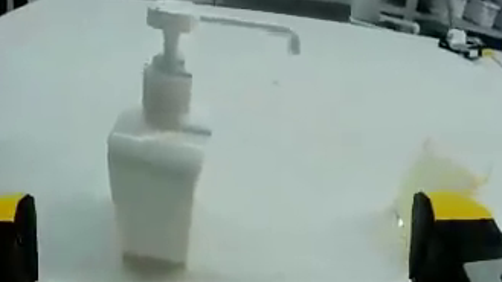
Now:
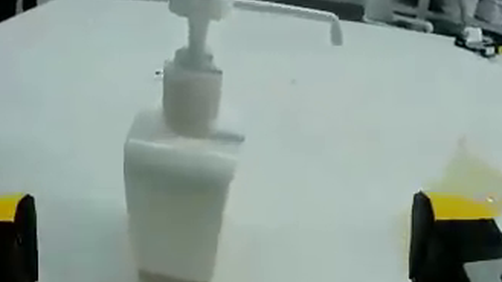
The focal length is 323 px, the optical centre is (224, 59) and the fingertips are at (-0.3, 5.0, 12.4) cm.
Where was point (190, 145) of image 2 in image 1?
[165, 139]
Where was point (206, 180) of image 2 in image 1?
[179, 169]
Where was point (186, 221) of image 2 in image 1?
[163, 207]
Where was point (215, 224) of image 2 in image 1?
[187, 209]
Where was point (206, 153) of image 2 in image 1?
[179, 145]
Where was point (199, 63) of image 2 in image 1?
[172, 67]
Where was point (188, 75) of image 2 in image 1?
[163, 78]
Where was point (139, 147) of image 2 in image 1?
[121, 140]
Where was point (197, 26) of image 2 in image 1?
[170, 37]
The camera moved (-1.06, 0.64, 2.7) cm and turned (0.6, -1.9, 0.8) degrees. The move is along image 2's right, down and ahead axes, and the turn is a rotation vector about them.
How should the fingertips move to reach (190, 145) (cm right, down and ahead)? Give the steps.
In image 1: (165, 139)
Lens distortion: too large to triangulate
Depth by eye ≈ 16.0 cm
Right of the camera = (x − centre x) × depth / focal length = (190 − 224) × 16.0 / 323 = -1.7 cm
Down from the camera = (y − centre y) × depth / focal length = (145 − 59) × 16.0 / 323 = 4.3 cm
Offset = (right, down, depth) − fingertips = (-1.7, 4.3, 16.0) − (-0.3, 5.0, 12.4) = (-1.4, -0.7, 3.6) cm
Between the fingers? no
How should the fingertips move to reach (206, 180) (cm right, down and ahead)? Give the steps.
In image 1: (179, 169)
Lens distortion: too large to triangulate
Depth by eye ≈ 15.3 cm
Right of the camera ≈ -0.9 cm
Down from the camera ≈ 6.0 cm
Offset = (right, down, depth) − fingertips = (-0.9, 6.0, 15.3) − (-0.3, 5.0, 12.4) = (-0.6, 1.0, 2.9) cm
Between the fingers? no
